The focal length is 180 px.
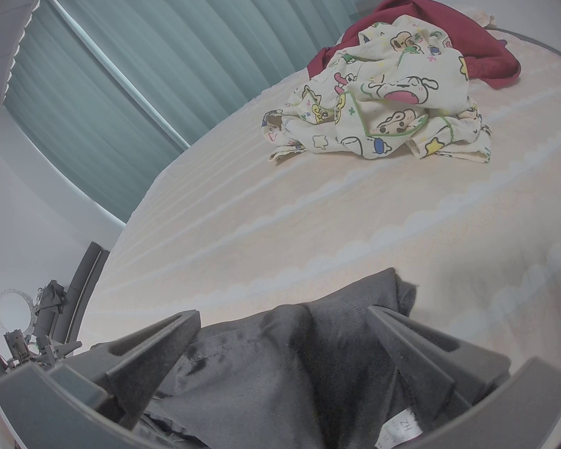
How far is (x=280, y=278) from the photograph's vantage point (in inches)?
6.20

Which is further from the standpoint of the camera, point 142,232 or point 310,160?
point 142,232

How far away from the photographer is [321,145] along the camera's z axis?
203 mm

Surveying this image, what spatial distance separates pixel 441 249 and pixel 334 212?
0.094 meters

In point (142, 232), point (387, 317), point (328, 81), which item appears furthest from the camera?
point (142, 232)

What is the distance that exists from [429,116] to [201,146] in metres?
0.961

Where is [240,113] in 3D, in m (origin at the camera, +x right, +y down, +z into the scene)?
(-0.204, -0.562, 0.822)

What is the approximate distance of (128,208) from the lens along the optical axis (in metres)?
1.823

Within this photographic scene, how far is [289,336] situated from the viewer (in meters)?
0.102

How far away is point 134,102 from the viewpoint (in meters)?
1.033

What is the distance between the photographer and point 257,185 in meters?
0.271

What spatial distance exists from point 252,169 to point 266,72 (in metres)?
1.238

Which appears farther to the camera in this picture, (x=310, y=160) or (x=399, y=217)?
(x=310, y=160)

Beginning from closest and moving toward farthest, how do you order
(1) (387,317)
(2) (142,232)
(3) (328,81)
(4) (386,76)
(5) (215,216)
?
(1) (387,317), (4) (386,76), (3) (328,81), (5) (215,216), (2) (142,232)

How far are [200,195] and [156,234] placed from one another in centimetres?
18.1

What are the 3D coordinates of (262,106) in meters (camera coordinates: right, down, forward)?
(-0.071, -0.474, 0.646)

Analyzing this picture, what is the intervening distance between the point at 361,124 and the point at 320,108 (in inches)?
3.92

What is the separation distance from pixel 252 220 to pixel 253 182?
0.085m

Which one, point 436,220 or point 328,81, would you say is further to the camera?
point 328,81

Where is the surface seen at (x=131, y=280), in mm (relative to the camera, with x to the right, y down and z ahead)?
(-372, 142, 363)

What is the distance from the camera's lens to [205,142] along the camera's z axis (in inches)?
33.76

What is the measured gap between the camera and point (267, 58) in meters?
0.983

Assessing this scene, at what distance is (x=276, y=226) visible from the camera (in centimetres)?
19.7
